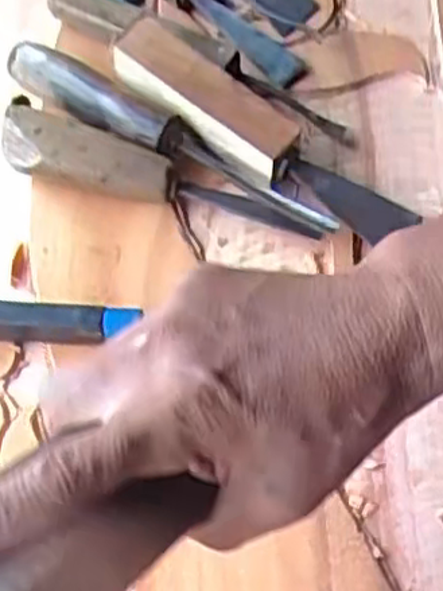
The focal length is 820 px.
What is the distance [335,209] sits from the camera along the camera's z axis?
52.2 centimetres

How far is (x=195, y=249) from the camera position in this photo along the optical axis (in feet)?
1.736

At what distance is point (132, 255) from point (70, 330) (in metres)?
0.066

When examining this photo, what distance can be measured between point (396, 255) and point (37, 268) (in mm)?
289

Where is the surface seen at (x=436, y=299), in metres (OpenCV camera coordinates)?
(0.074, 0.001, 0.279)

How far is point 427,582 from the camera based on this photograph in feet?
1.346

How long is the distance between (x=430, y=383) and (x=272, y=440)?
5.9cm

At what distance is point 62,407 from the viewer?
297mm

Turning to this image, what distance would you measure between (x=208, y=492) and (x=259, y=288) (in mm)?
74

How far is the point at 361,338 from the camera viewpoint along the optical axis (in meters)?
0.276

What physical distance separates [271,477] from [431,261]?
0.311ft

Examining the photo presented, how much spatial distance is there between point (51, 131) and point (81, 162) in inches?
0.93

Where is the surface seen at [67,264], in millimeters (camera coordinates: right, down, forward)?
(-93, -17, 531)

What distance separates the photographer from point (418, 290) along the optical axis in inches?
11.08

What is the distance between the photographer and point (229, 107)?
52.6cm

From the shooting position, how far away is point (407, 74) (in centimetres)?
58.0

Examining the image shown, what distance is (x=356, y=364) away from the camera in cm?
27.3

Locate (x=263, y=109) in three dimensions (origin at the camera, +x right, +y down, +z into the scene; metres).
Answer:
(0.027, -0.111, 0.532)
